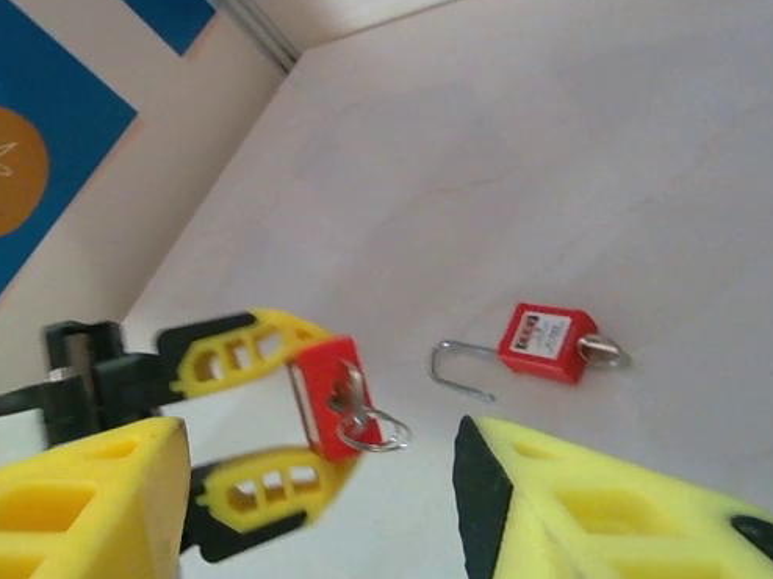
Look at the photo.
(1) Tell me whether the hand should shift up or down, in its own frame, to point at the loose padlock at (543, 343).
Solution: down
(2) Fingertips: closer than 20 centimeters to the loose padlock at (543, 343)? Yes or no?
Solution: no
